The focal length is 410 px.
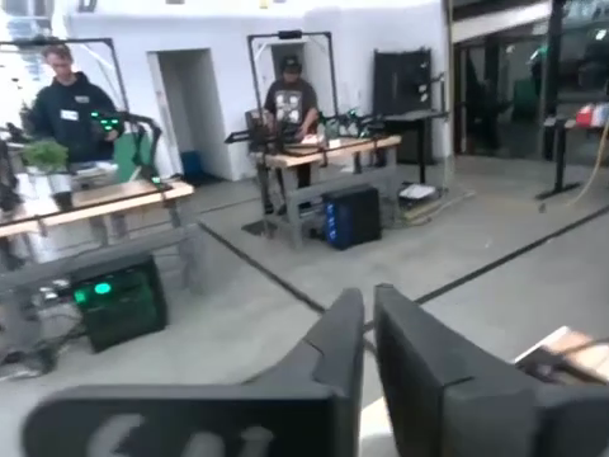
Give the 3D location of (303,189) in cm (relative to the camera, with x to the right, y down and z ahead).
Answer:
(-0.1, -33.5, 357.7)

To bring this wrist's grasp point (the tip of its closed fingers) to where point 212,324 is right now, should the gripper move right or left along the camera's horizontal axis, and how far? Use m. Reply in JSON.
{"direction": "left", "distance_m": 0.616}

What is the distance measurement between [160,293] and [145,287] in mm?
111

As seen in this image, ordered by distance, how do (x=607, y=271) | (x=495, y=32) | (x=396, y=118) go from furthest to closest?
(x=495, y=32)
(x=396, y=118)
(x=607, y=271)

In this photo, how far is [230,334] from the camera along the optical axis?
8.444ft

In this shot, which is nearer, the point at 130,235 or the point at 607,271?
the point at 607,271

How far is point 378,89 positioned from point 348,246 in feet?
5.848

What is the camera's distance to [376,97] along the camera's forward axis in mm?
4282

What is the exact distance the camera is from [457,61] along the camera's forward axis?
5330 mm

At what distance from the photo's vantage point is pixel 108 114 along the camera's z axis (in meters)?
3.198

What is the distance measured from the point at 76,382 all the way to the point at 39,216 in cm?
98.9

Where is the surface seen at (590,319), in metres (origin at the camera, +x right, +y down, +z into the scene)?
(1.585, 0.502, 2.170)

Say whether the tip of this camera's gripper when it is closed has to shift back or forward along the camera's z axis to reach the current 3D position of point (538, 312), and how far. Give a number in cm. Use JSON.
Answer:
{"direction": "forward", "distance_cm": 219.8}

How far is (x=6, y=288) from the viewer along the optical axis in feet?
8.342

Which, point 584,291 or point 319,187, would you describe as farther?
point 319,187

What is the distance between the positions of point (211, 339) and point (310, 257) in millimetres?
1257

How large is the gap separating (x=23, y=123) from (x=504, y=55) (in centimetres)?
502.3

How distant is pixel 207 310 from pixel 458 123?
440.3cm

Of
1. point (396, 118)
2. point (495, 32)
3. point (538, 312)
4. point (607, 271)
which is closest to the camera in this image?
point (538, 312)

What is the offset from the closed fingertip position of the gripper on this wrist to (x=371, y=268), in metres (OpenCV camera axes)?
(0.503, 0.289, 3.057)

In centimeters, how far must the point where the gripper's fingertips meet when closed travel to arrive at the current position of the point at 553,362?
78.1

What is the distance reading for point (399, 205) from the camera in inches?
163.16

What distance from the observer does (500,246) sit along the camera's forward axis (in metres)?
3.207

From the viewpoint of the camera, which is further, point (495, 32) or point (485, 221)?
point (495, 32)

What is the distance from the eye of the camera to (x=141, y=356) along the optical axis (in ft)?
8.179

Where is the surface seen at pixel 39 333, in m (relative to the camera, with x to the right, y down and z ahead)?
(-1.748, 0.693, 2.788)

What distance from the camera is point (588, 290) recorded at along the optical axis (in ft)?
8.017
